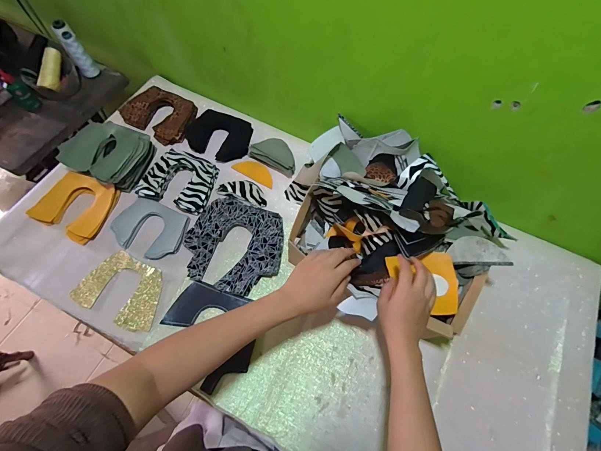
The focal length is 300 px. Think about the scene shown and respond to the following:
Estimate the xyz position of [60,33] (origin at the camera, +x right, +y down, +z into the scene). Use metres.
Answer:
(-0.600, -0.479, 0.739)

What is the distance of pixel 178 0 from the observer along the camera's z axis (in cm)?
61.2

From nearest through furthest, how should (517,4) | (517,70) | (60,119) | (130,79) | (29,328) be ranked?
(517,4) → (517,70) → (60,119) → (130,79) → (29,328)

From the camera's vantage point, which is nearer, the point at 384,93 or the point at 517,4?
the point at 517,4

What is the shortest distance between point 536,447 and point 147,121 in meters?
1.048

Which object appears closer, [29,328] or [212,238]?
[212,238]

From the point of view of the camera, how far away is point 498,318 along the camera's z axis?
23.15 inches

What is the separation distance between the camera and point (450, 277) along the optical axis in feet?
1.776

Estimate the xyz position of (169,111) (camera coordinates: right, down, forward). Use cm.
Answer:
(-35.1, -30.3, 78.8)

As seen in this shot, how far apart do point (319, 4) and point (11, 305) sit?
1.590 meters

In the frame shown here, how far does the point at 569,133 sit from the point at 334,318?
49.7cm

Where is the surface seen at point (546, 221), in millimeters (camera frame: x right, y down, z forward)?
(514, -9, 616)

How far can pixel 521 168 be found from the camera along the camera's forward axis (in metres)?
0.548

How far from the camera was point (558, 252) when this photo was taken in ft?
2.062

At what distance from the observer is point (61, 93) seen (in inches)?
30.80

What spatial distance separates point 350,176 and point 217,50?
410mm

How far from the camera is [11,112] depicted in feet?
2.496

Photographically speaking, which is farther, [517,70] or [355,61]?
[355,61]

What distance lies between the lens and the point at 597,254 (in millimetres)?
643

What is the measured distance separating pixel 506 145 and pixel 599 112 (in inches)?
4.81

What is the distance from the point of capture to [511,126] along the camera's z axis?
49.4 cm

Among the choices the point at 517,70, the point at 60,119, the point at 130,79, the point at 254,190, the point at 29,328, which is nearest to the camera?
the point at 517,70

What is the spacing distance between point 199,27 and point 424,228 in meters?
0.630
